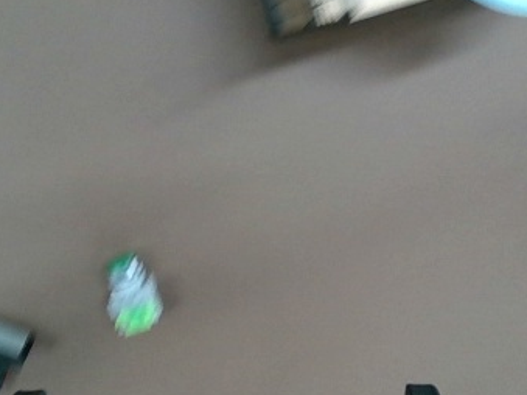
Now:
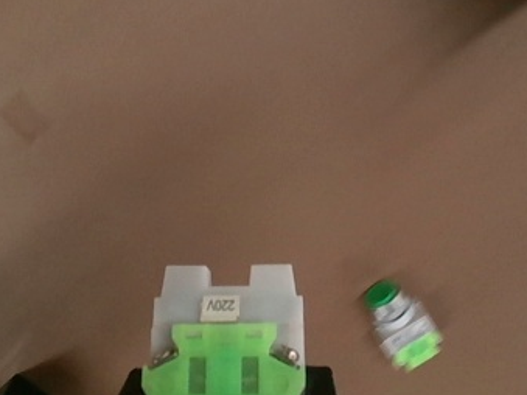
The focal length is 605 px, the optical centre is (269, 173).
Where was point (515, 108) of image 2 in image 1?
[259, 144]
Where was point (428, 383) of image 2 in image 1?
[149, 355]
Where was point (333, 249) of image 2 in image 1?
[92, 216]
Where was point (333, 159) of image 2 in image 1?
[108, 143]
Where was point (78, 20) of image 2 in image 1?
out of view
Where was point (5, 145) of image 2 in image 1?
out of view
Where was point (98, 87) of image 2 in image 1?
out of view
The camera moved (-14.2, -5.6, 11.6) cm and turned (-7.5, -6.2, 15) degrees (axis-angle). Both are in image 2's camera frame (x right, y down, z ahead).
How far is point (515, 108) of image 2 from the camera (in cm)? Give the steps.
Same point in image 1: (259, 144)
Lens distortion: small
Without the rotation = (259, 144) rotated by (7.5, 6.2, -15) degrees = (307, 59)
Disparity in x = 307 - 515 = -208 px
Pixels from centre = 307 - 269 = 38 px
Depth = (focal length × move right - pixels from centre × move ahead) / disparity = (605 × (-14.2) - 38 × 11.6) / (-208) = (-8591 - 440.8) / (-208) = -9031.8 / (-208) = 43.4 cm
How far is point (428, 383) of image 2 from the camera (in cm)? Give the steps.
Same point in image 1: (149, 355)
Lens distortion: small
Without the rotation = (149, 355) rotated by (7.5, 6.2, -15) degrees = (257, 286)
Disparity in x = 257 - 428 = -171 px
Pixels from centre = 257 - 269 = -12 px
Depth = (focal length × move right - pixels from centre × move ahead) / disparity = (605 × (-14.2) - (-12) × 11.6) / (-171) = (-8591 - (-139.2)) / (-171) = -8451.8 / (-171) = 49.4 cm
